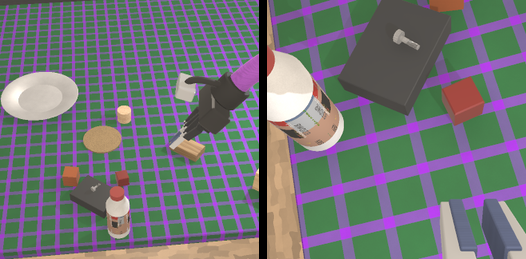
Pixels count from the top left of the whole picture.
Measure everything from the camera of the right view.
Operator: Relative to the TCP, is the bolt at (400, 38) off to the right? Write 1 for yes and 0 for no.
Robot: 0
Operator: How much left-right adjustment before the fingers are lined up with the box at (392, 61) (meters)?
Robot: 0.042 meters to the left
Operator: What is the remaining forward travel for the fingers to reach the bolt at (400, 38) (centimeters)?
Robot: 20.0 centimeters
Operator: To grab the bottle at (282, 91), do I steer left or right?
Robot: Left
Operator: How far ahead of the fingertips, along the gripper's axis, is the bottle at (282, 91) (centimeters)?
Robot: 10.2 centimeters
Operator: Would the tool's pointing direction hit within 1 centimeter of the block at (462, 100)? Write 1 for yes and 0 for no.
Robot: 0
